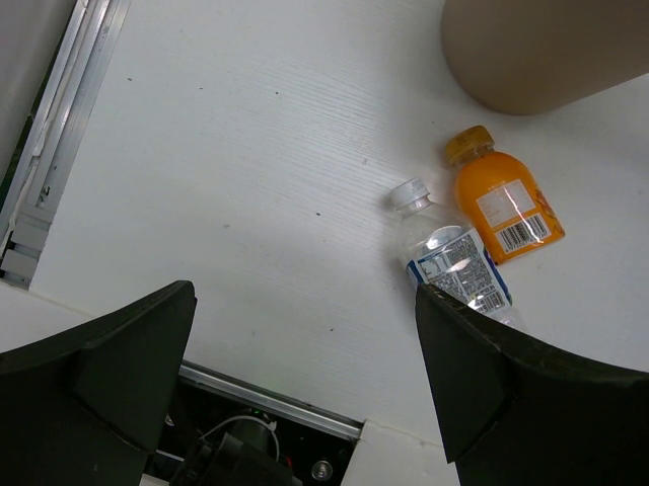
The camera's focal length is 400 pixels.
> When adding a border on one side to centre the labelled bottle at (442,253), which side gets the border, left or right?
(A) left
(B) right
B
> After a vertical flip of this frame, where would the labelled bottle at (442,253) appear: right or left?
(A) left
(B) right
B
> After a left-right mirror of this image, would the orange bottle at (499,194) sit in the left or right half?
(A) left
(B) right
A
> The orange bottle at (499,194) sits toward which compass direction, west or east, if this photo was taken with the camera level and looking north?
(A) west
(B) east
B
